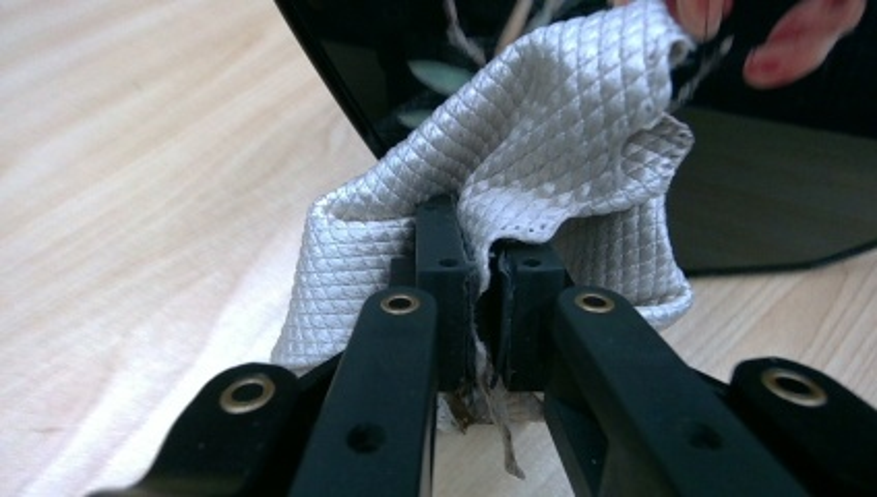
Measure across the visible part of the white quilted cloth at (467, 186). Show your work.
Real span ≈ 7.3 cm
Opposite edges: (313, 206), (680, 159)
Apparent span = √((680 - 313)² + (206 - 159)²) = 370 px
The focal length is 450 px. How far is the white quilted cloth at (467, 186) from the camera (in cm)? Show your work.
Depth = focal length × real span / apparent span = 450 × 7.3 / 370 = 8.9 cm
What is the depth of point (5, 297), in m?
0.142
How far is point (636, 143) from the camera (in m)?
0.080
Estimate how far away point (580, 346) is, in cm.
6.3
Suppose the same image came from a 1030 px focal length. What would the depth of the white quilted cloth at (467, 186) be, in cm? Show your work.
Depth = focal length × real span / apparent span = 1030 × 7.3 / 370 = 20.3 cm
